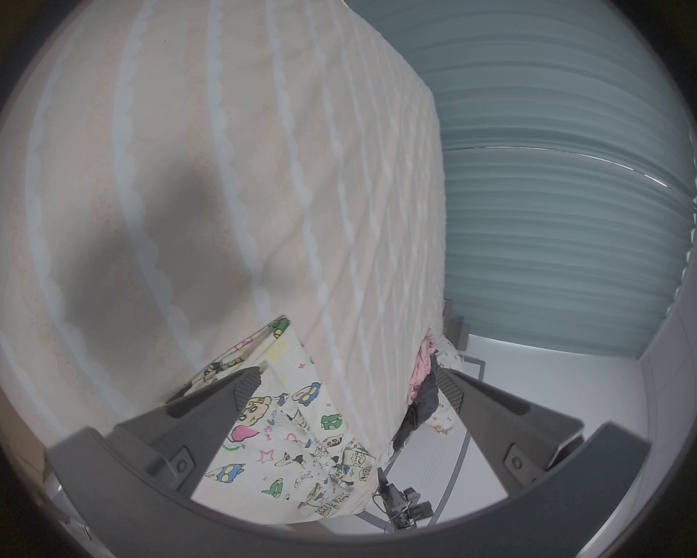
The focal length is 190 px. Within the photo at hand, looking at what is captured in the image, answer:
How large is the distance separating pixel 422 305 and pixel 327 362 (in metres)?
0.574

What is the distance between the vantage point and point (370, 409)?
1.425 ft

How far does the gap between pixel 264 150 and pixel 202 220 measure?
88 millimetres

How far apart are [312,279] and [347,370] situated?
7.65 inches

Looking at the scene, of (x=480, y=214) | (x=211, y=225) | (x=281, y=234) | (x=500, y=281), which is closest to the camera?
(x=211, y=225)

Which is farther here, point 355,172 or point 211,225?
point 355,172

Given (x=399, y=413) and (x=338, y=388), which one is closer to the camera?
(x=338, y=388)

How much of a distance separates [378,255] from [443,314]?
1540mm

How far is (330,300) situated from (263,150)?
19.3 centimetres

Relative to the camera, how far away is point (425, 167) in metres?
0.573

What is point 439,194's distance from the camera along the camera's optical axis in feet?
2.644

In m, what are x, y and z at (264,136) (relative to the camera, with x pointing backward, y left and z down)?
(-0.143, 0.079, -0.135)

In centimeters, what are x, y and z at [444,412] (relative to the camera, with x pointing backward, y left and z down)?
(-102.9, -65.6, 91.2)

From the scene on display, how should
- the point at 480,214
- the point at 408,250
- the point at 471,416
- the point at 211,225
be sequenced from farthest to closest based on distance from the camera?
the point at 480,214, the point at 408,250, the point at 211,225, the point at 471,416

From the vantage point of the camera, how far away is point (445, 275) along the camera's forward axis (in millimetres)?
1500

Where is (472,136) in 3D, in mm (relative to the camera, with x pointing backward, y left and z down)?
(-830, -746, -856)

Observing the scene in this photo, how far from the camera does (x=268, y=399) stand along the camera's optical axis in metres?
0.154

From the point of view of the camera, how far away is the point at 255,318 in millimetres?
168

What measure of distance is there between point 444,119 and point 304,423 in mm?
1482

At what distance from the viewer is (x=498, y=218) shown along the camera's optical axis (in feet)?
3.345

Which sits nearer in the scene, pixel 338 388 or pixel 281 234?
pixel 281 234

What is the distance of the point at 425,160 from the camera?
0.566 m

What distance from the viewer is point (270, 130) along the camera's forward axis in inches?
5.76
